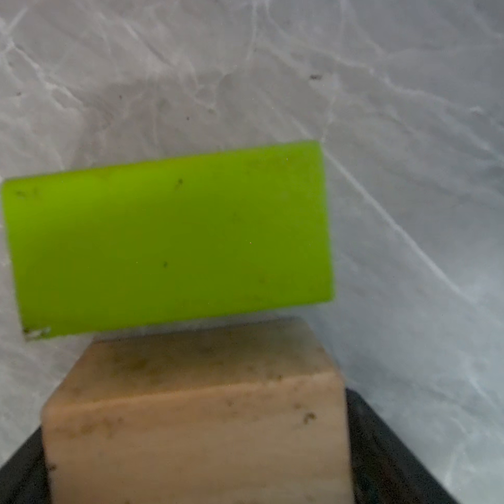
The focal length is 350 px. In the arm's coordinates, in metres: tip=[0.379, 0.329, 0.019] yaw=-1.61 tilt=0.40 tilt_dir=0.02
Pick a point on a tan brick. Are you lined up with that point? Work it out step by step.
Tan brick: at (200, 464)
Where the gripper would land: (209, 410)
Error right in the picture ≈ 0.000 m
Error up in the picture ≈ 0.009 m (as if seen from straight overhead; perspective puts the point's pixel below the landing spot)
Picture right, in the arm's axes = (cos(yaw), sin(yaw)) = (cos(-1.61), sin(-1.61)) = (-0.039, -0.999)
Picture up, in the arm's axes = (-sin(yaw), cos(yaw)) = (0.999, -0.039)
Move = error right * picture right + error up * picture up = 0.000 * (-0.039, -0.999) + 0.009 * (0.999, -0.039) = (0.009, 0.000) m
New position = tip + move = (0.379, 0.329) + (0.009, 0.000) = (0.388, 0.329) m
Length of the move = sqrt(0.009^2 + 0.000^2) = 0.009 m
Lined up (within 0.02 m)? 0.009 < 0.02, so yes
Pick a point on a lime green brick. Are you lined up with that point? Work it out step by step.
Lime green brick: at (166, 237)
Where the gripper would land: (209, 410)
Error right in the picture ≈ -0.007 m
Error up in the picture ≈ 0.048 m
Picture right, in the arm's axes = (cos(yaw), sin(yaw)) = (cos(-1.61), sin(-1.61)) = (-0.039, -0.999)
Picture up, in the arm's axes = (-sin(yaw), cos(yaw)) = (0.999, -0.039)
Move = error right * picture right + error up * picture up = -0.007 * (-0.039, -0.999) + 0.048 * (0.999, -0.039) = (0.048, 0.005) m
New position = tip + move = (0.379, 0.329) + (0.048, 0.005) = (0.427, 0.334) m
Length of the move = sqrt(0.048^2 + 0.005^2) = 0.048 m
Lined up (within 0.02 m)? 0.048 >= 0.02, so no
